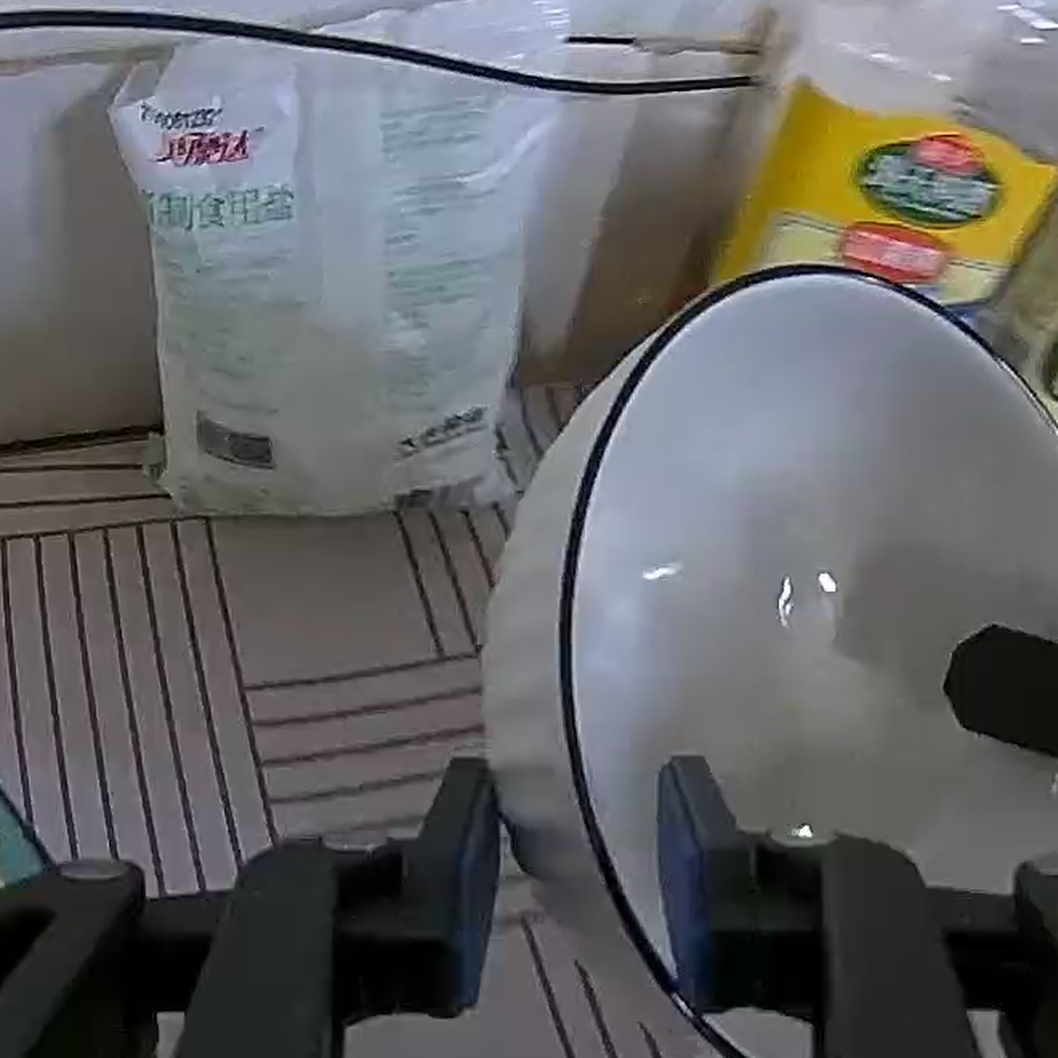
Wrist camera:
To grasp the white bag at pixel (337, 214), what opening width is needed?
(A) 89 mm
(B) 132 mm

(A)

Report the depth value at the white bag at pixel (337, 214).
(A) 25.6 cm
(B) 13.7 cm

(A)

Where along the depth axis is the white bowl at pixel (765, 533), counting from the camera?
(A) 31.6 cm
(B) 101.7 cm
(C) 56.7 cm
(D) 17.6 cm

(D)

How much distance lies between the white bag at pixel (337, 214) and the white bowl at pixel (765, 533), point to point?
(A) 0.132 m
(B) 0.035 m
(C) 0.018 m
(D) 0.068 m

(A)

